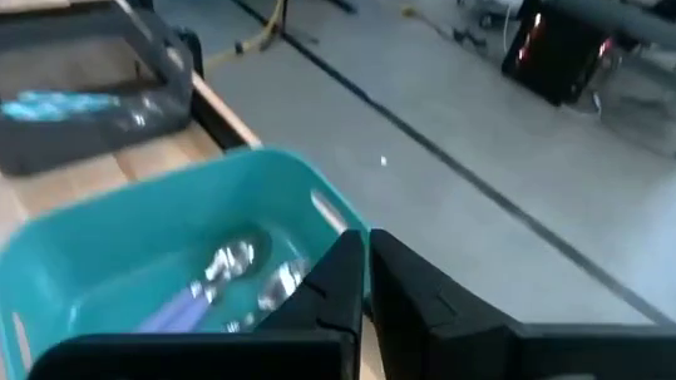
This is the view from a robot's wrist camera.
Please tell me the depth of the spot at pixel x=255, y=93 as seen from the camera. 2050 millimeters, roughly.
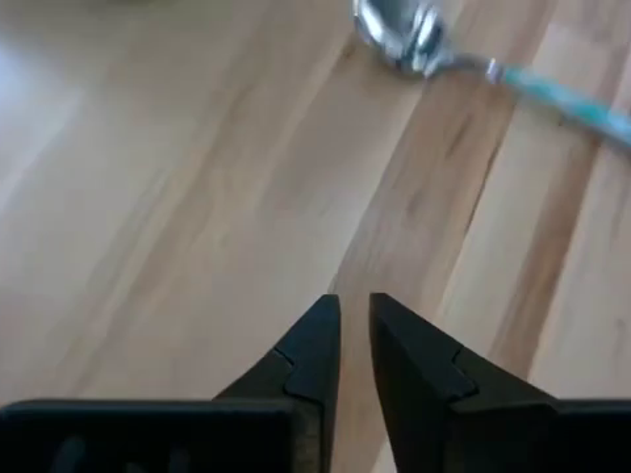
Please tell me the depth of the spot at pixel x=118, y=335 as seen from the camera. 163 millimeters, roughly.
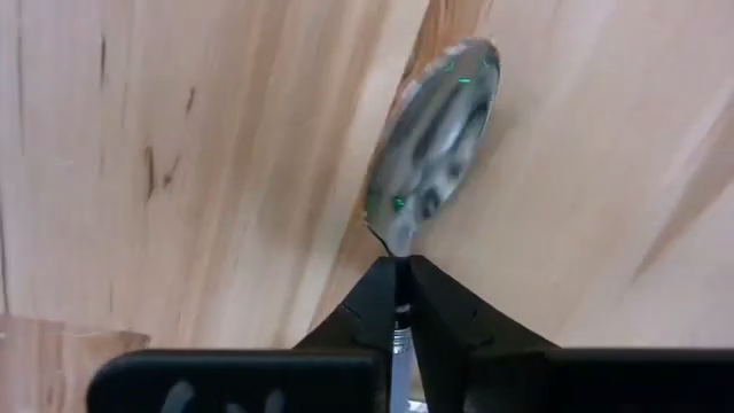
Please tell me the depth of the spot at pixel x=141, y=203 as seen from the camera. 90 millimeters, roughly.
